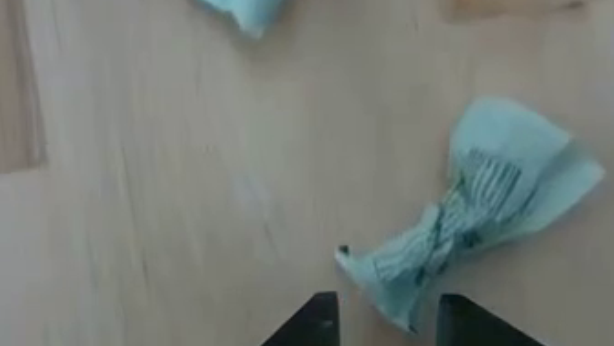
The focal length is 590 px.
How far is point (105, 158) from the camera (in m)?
0.119
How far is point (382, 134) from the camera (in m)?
0.124
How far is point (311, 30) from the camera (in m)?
0.127
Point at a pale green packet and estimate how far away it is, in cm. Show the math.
Position in the image: (525, 173)
Endpoints: (374, 303), (553, 124)
Span in pixels = √((553 - 374)² + (303 - 124)²) = 253 px
Actual span ≈ 4.8 cm
Distance = focal length · actual span / span in pixels = 590 · 4.8 / 253 = 11.2 cm
